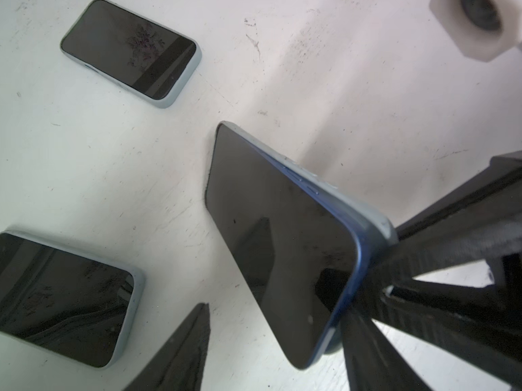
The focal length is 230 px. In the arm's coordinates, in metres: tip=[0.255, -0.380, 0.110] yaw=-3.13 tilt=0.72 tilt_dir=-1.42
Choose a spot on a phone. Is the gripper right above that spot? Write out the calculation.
Phone: at (142, 55)
Where the gripper would land: (288, 282)
Offset right in the image: about -0.145 m
Offset up in the image: about 0.206 m
Image right, in the arm's axes = (cos(yaw), sin(yaw)) = (cos(-3.13), sin(-3.13)) = (-1.000, -0.012)
Image up, in the arm's axes = (-sin(yaw), cos(yaw)) = (0.012, -1.000)
Move = offset right * image right + offset up * image up = -0.145 * (-1.000, -0.012) + 0.206 * (0.012, -1.000) = (0.147, -0.204) m
New position = tip + move = (0.255, -0.380) + (0.147, -0.204) = (0.402, -0.584) m
Length of the move = sqrt(0.147^2 + (-0.204)^2) = 0.251 m
Lined up (within 0.02 m)? 0.251 >= 0.02, so no
